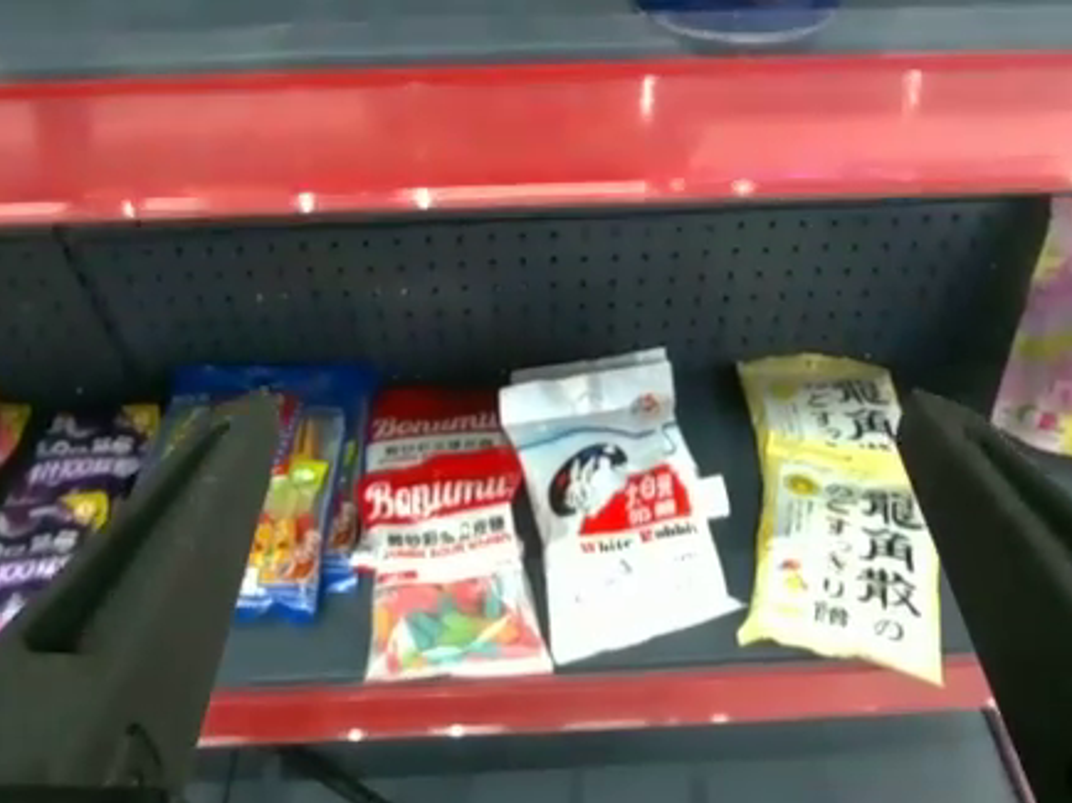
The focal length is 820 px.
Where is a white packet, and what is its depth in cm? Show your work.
Position in the image: (621, 497)
Edge pixels: (591, 373), (649, 638)
Size in the image = √((649 − 591)² + (638 − 373)²) = 271 px
Real size ≈ 21.0 cm
Depth = focal length × real size / size in the image = 820 × 21.0 / 271 = 63.5 cm
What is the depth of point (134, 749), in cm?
8.0
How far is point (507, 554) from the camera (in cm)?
57.8
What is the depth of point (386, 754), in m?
0.907
